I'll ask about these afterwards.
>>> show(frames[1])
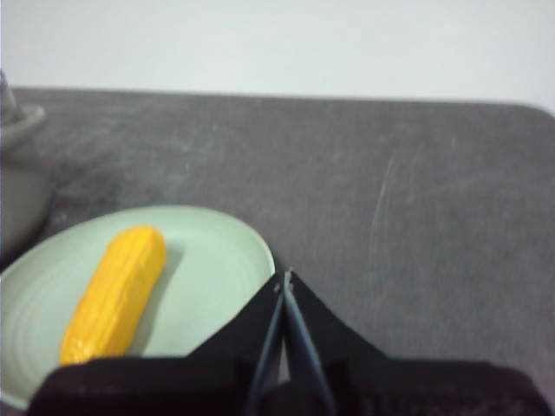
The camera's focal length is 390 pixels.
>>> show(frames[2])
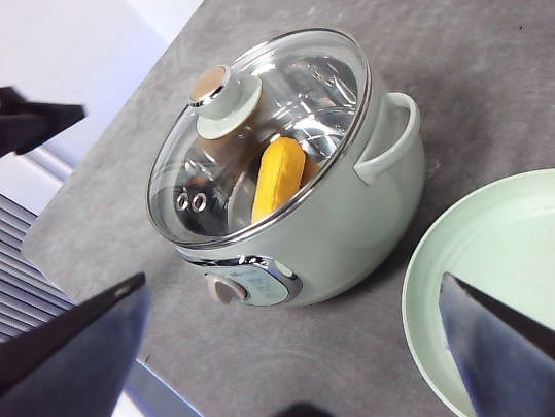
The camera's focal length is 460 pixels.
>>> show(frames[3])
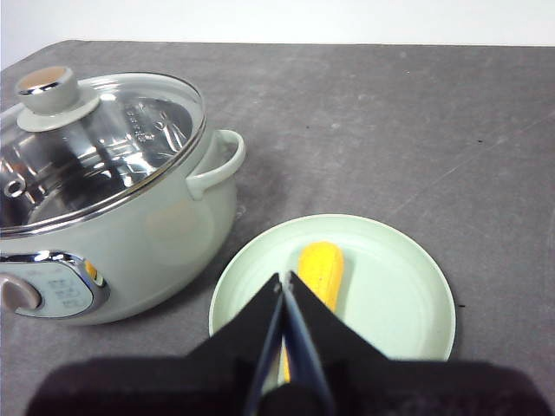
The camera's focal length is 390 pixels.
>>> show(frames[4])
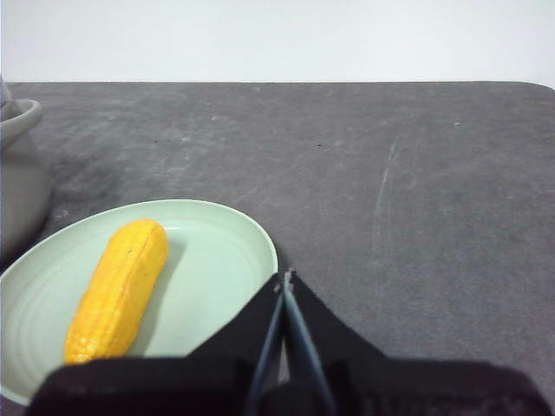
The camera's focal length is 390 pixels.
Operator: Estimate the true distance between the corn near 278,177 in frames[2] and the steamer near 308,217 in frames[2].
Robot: 10.9 cm.
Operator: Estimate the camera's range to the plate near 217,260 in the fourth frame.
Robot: 32.0 cm.
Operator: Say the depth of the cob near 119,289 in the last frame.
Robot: 25.0 cm.
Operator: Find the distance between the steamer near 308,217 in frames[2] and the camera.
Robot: 33.9 cm.
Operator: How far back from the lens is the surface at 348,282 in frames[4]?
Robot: 29.9 cm.
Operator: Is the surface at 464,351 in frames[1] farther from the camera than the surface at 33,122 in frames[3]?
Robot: No.
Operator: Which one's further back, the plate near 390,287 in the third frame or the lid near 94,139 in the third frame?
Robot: The lid.
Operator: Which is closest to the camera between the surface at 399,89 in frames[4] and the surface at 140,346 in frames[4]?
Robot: The surface at 140,346 in frames[4].
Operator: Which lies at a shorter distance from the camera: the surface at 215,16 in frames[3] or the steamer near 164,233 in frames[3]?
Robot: The steamer near 164,233 in frames[3].
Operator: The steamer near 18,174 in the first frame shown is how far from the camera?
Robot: 30.9 cm.
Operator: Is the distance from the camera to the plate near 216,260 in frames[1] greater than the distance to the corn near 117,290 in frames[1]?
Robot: Yes.
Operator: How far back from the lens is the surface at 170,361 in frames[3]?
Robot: 5.7 cm.
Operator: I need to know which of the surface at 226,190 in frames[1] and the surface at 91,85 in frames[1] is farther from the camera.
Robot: The surface at 91,85 in frames[1].
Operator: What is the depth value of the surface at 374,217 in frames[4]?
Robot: 37.0 cm.
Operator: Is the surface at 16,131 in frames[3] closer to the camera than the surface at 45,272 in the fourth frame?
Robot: No.
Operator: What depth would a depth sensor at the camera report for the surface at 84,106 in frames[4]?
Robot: 68.5 cm.
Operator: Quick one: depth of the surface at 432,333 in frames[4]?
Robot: 25.7 cm.
